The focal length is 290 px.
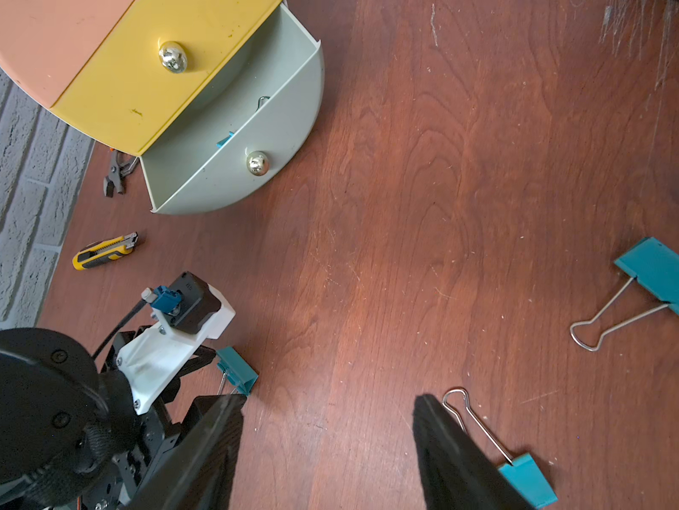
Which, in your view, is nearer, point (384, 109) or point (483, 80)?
point (483, 80)

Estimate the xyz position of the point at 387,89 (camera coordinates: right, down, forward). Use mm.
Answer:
(52, -170, 314)

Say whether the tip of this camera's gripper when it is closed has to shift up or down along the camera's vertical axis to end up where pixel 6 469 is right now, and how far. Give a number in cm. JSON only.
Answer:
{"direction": "down", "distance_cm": 4.3}

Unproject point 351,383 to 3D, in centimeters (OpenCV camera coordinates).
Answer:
(1.0, 11.2, 27.2)

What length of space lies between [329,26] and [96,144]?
49.1 centimetres

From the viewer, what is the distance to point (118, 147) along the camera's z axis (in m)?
0.286

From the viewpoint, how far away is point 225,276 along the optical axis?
0.348 metres

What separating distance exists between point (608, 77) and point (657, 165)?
0.253 ft

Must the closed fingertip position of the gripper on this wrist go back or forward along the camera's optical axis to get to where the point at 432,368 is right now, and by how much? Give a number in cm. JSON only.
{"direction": "forward", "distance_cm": 15.4}

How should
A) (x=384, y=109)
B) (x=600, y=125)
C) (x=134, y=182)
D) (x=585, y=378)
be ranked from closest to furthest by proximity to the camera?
(x=585, y=378) < (x=600, y=125) < (x=384, y=109) < (x=134, y=182)

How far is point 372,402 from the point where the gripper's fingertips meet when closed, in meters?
0.185

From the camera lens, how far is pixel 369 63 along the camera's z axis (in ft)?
1.079

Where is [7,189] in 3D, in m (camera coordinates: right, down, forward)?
(-0.605, -0.110, 0.494)

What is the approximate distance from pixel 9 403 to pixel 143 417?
9.4 centimetres

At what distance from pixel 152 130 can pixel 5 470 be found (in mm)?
272

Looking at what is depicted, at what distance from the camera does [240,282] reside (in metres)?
0.338

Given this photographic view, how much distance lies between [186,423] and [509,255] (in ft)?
0.980

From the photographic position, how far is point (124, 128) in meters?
0.276

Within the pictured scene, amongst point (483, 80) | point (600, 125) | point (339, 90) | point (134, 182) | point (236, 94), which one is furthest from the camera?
point (134, 182)

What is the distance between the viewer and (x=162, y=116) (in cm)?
28.4

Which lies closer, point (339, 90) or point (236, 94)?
point (339, 90)

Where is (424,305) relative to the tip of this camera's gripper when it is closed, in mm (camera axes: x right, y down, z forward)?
(78, -7, 165)

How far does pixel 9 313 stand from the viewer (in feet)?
1.691

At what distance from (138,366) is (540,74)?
403 mm

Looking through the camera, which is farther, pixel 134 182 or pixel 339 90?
pixel 134 182

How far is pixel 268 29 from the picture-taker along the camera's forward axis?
1.002ft

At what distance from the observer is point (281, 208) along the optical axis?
0.336 meters
